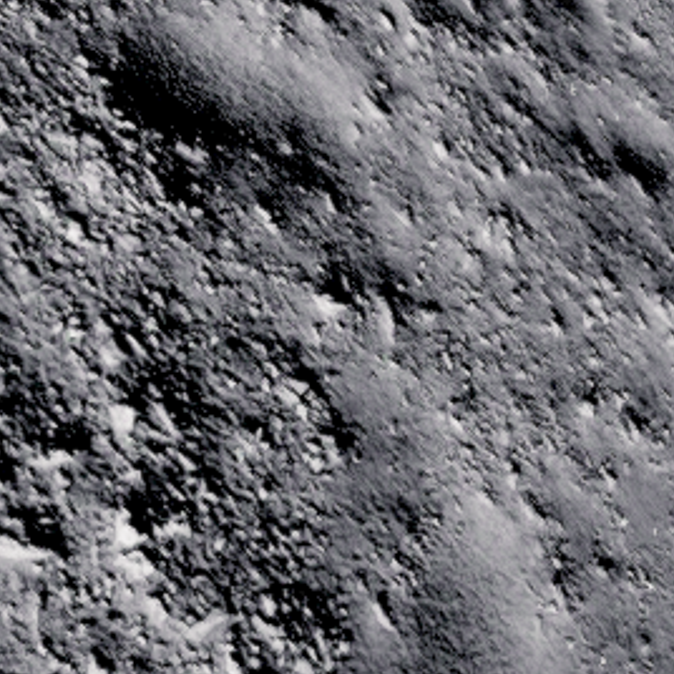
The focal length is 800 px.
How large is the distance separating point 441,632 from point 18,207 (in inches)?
73.4

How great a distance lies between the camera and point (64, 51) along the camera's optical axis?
2.46 m

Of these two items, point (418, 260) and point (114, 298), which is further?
point (418, 260)

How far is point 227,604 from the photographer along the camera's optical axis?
235 cm

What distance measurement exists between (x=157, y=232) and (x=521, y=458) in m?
1.64

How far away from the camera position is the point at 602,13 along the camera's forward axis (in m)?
4.73

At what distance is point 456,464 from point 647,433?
45.7 inches

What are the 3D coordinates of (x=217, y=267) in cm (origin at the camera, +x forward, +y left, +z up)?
(262, 40, 24)

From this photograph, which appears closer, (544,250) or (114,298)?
(114,298)

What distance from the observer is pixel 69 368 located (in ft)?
7.30

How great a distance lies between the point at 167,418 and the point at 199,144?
96 cm

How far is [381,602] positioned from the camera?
8.76ft

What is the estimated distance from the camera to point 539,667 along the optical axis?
3.00m

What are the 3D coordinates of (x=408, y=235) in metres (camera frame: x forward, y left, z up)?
(3.21, -0.27, 0.43)

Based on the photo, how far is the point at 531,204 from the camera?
3766 millimetres

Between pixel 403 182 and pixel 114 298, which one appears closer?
pixel 114 298

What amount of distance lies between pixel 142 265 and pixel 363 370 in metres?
0.88

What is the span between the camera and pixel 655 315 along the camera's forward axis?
4.06 m

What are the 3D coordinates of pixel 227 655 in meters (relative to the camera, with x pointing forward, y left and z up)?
(2.31, 0.31, -0.82)

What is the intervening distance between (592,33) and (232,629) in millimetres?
3819

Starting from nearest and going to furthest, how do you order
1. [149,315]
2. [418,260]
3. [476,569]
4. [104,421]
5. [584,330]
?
[104,421] < [149,315] < [476,569] < [418,260] < [584,330]

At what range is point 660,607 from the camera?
3463 millimetres

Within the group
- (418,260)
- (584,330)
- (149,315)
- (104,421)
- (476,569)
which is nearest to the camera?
(104,421)
